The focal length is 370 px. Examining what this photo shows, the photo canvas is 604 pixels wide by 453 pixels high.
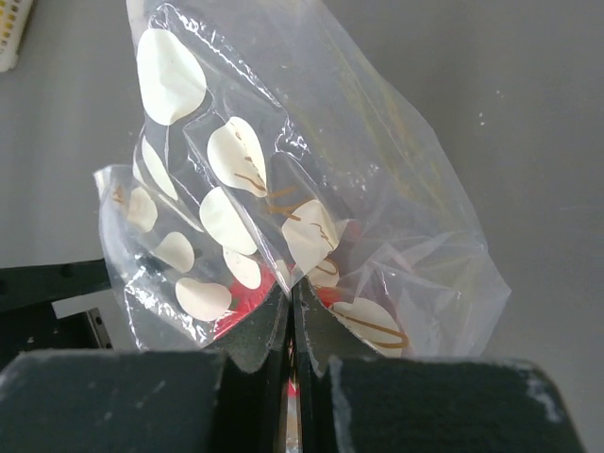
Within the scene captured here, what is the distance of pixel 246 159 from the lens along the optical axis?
0.15m

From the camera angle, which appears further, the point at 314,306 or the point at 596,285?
the point at 596,285

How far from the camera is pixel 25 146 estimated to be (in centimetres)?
44.5

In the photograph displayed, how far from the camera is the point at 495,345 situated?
0.683 feet

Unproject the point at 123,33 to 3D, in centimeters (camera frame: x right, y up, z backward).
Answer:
(-17.5, 19.2, -35.8)

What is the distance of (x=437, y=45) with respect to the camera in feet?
0.73

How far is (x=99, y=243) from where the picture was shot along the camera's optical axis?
0.38 m

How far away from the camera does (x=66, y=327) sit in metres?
0.23

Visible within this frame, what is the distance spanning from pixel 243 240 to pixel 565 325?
174mm

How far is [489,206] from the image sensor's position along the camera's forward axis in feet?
0.69

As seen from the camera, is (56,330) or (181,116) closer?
(181,116)

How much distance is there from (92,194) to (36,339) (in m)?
0.22

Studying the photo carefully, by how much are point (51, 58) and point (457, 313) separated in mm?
493

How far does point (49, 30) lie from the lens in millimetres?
419

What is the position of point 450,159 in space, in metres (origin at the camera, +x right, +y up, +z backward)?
(0.088, 0.041, -0.219)

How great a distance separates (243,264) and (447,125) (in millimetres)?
148

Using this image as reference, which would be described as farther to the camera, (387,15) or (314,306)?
(387,15)
